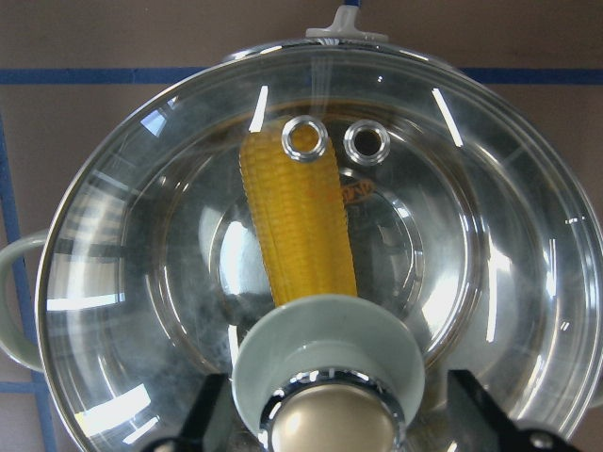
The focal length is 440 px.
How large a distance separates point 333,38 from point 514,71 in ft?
0.54

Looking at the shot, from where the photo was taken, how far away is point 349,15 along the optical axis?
0.19 meters

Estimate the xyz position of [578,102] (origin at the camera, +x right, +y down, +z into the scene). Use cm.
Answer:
(18.2, -8.1, 29.1)

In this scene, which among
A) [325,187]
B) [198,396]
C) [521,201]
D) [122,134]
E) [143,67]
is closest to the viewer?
[198,396]

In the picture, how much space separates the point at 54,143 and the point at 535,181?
0.29 m

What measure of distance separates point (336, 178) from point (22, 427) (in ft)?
1.12

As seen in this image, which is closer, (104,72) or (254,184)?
(254,184)

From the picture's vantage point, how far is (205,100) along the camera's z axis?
0.551ft

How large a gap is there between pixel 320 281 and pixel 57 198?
208mm

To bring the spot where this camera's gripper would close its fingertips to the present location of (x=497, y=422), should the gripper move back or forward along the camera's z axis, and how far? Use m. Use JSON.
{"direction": "back", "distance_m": 0.037}

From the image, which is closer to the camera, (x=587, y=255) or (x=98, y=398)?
(x=587, y=255)

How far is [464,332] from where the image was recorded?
248 millimetres

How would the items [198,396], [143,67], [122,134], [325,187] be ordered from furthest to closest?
[143,67] → [325,187] → [122,134] → [198,396]

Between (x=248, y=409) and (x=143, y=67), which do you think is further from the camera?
(x=143, y=67)

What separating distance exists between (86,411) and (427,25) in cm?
28.9

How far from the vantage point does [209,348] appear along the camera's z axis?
271 millimetres

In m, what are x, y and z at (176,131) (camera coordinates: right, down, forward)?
(-0.052, -0.037, 0.173)

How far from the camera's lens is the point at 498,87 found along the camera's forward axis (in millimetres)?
288

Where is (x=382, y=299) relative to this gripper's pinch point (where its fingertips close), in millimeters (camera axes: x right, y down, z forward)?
(39, -9, 127)

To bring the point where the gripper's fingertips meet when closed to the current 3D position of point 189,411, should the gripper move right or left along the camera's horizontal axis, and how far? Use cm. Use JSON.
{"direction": "left", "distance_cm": 4.4}

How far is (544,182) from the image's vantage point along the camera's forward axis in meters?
0.18

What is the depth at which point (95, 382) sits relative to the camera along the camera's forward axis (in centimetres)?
20.2

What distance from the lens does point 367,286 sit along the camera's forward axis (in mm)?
288

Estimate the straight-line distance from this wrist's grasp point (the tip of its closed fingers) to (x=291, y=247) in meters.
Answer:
0.08

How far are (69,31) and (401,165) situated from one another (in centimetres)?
22.8

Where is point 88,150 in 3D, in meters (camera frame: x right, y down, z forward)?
(-0.150, -0.050, 0.299)

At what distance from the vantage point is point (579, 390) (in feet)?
0.63
